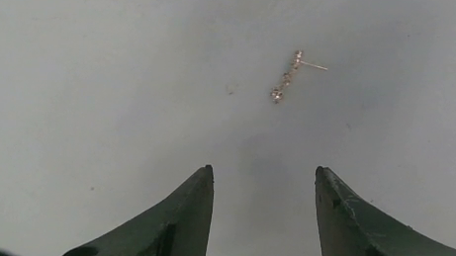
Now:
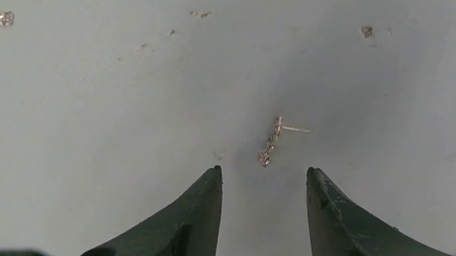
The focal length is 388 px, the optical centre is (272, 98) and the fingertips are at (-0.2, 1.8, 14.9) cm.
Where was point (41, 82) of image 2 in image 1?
out of view
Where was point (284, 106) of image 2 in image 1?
[305, 40]
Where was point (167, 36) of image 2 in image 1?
out of view
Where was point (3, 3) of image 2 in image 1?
out of view
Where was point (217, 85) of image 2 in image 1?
[240, 12]
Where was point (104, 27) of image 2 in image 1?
out of view
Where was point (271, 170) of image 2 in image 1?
[283, 109]
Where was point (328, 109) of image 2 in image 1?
[350, 46]
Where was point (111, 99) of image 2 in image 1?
[128, 21]
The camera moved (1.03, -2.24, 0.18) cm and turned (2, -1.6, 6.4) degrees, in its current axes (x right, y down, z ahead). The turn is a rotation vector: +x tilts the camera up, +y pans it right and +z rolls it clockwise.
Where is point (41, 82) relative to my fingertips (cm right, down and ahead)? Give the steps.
In image 1: out of view, so can't triangulate
Depth by eye ≈ 18.3 cm
Right of the camera = (x − centre x) × depth / focal length = (41 − 272) × 18.3 / 388 = -10.9 cm
Down from the camera = (y − centre y) × depth / focal length = (82 − 98) × 18.3 / 388 = -0.8 cm
Offset = (right, down, depth) − fingertips = (-10.9, -0.8, 18.3) − (-0.2, 1.8, 14.9) = (-10.7, -2.6, 3.4) cm
Would the fingertips close on that exact spot? no
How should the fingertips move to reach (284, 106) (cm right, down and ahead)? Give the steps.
In image 1: (305, 40)
Lens distortion: small
Without the rotation = (305, 40) rotated by (-2, 1.6, -6.4) degrees = (310, 50)
Parallax in y = 50 − 106 = -56 px
Pixels from centre = 50 − 98 = -48 px
Depth = (focal length × move down − pixels from centre × move ahead) / parallax = (388 × (-2.24) − (-48) × 0.18) / (-56) = (-869.12 − (-8.64)) / (-56) = -860.48 / (-56) = 15.4 cm
Right of the camera = (x − centre x) × depth / focal length = (284 − 272) × 15.4 / 388 = 0.5 cm
Down from the camera = (y − centre y) × depth / focal length = (106 − 98) × 15.4 / 388 = 0.3 cm
Offset = (right, down, depth) − fingertips = (0.5, 0.3, 15.4) − (-0.2, 1.8, 14.9) = (0.7, -1.5, 0.5) cm
Would the fingertips close on that exact spot? maybe
